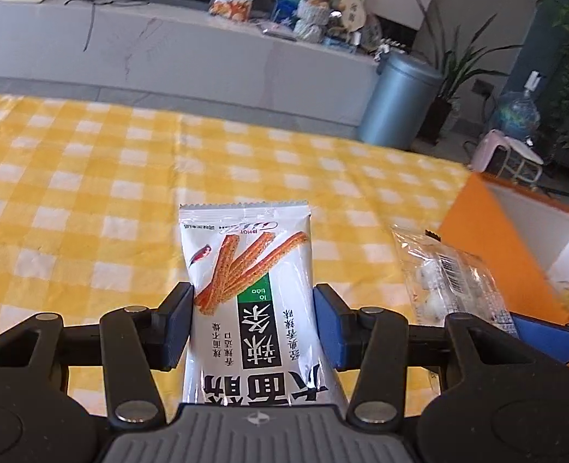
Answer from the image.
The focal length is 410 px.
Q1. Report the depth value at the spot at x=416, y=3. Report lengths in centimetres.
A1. The camera is 163.1 cm from the spot at x=416, y=3.

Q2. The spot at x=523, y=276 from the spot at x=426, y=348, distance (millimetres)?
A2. roughly 222 mm

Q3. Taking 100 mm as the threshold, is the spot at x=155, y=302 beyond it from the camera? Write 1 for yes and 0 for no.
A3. 1

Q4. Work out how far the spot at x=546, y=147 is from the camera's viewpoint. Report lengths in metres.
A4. Depth: 1.821 m.

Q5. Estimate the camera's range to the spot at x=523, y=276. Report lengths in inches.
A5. Maybe 10.5 in.

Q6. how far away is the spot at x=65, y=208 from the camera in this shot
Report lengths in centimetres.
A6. 31.8 cm or so.

